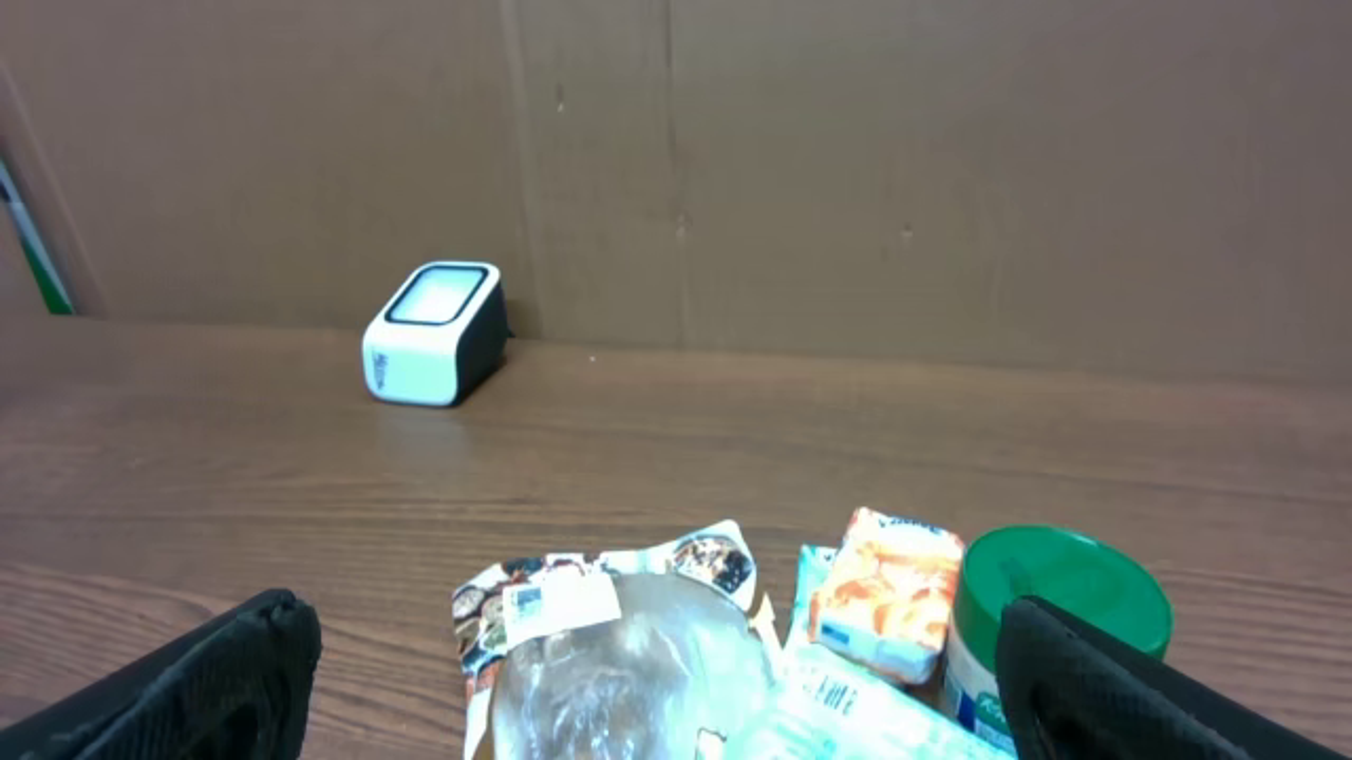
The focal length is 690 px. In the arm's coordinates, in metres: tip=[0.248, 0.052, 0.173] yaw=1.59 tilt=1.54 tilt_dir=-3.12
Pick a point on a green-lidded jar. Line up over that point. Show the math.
Green-lidded jar: at (1040, 560)
Spot straight below the gripper: below the picture
Error right in the picture ≈ 0.130 m
Error up in the picture ≈ 0.126 m
Picture right, in the arm's axes = (cos(yaw), sin(yaw)) = (cos(1.59), sin(1.59)) = (-0.019, 1.000)
Picture up, in the arm's axes = (-sin(yaw), cos(yaw)) = (-1.000, -0.019)
Move = error right × picture right + error up × picture up = 0.130 × (-0.019, 1.000) + 0.126 × (-1.000, -0.019) = (-0.128, 0.128) m
New position = tip + move = (0.248, 0.052) + (-0.128, 0.128) = (0.120, 0.180) m
Length of the move = √((-0.128)² + 0.128²) = 0.181 m
Lined up before moving (within 0.02 m)? 0.181 ≥ 0.02, so no
